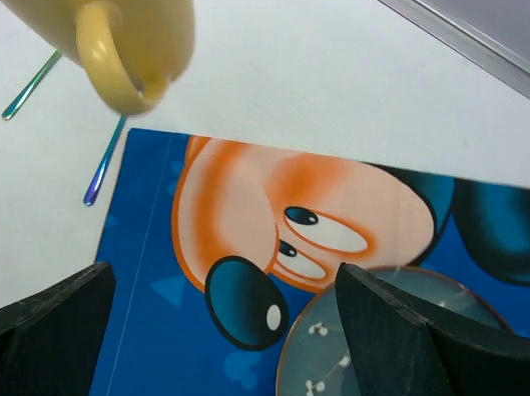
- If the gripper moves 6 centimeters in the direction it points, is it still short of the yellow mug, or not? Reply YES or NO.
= YES.
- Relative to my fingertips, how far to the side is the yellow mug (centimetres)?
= 3.9 left
